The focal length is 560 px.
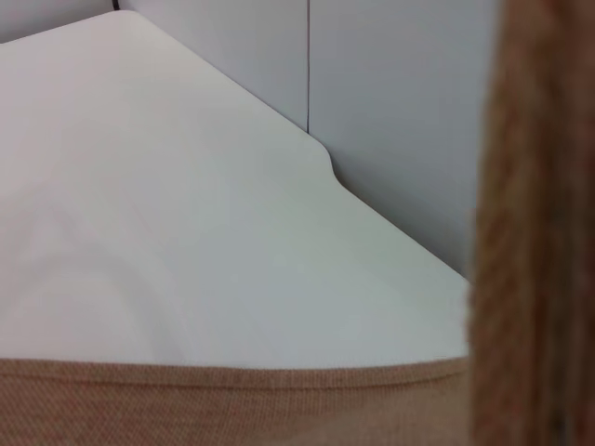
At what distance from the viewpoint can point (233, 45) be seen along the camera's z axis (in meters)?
0.535

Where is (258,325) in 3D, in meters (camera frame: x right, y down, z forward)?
(-0.027, 0.062, 0.343)

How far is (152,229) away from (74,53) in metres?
0.298

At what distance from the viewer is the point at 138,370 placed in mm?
316

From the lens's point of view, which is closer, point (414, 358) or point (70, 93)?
point (414, 358)

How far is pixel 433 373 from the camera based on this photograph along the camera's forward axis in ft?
1.023

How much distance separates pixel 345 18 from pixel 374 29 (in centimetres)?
2.8

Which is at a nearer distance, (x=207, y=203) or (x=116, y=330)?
(x=116, y=330)

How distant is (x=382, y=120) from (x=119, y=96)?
269 mm

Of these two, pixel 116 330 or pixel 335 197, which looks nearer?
pixel 116 330

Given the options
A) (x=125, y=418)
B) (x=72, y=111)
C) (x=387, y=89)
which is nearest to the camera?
(x=125, y=418)

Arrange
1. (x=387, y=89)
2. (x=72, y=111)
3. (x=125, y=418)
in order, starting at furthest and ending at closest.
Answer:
(x=72, y=111) → (x=387, y=89) → (x=125, y=418)

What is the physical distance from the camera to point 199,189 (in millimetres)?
439

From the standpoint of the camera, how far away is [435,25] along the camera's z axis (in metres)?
0.334

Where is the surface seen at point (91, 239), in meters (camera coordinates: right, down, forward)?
(-0.150, 0.011, 0.401)

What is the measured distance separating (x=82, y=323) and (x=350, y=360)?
165mm

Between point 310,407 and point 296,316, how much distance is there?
0.205ft

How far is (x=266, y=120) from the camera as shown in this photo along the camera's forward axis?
1.669ft

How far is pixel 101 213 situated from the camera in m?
0.421

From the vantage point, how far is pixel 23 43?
0.619 m

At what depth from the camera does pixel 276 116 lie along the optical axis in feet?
1.681

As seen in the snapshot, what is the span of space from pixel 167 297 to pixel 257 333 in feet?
0.215

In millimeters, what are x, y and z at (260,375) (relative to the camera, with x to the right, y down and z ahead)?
(-24, 84, 313)
